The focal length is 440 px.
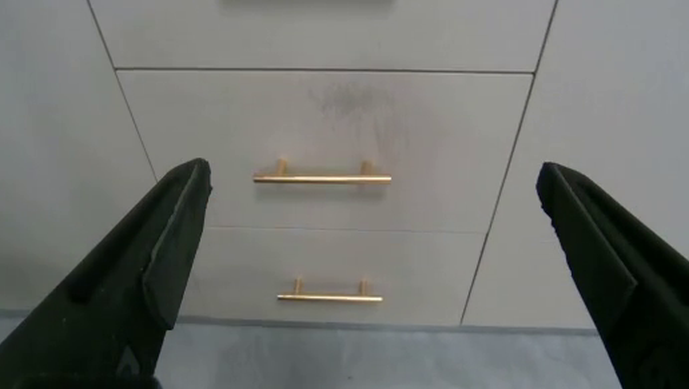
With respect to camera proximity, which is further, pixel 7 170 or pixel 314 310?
pixel 314 310

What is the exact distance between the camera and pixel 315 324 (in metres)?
0.803

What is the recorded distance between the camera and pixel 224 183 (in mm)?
504

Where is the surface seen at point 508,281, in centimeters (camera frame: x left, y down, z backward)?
(-23.5, 12.5, -62.8)

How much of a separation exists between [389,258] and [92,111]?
392 mm

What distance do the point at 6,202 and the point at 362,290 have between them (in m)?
0.484

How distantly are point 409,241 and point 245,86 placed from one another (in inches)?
11.32

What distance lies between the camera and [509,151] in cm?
46.3

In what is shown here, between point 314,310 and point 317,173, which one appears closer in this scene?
point 317,173

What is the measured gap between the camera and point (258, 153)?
0.472 m

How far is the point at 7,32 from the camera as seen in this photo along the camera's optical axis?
38.2cm

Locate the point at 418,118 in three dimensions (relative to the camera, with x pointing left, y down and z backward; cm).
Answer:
(-7.4, -7.6, -43.5)

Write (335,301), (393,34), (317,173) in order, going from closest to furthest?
(393,34)
(317,173)
(335,301)

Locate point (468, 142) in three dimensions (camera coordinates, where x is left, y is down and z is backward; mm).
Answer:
(-129, -54, -455)

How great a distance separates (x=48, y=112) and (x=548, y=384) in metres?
0.804

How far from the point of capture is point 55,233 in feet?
1.946

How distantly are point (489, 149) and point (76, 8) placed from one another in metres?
0.409

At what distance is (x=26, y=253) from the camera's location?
2.081ft

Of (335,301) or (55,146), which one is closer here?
(55,146)

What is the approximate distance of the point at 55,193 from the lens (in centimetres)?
53.1

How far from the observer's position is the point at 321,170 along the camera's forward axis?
0.487 meters

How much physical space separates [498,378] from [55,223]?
0.713 metres

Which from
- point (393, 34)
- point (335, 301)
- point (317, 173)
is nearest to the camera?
point (393, 34)
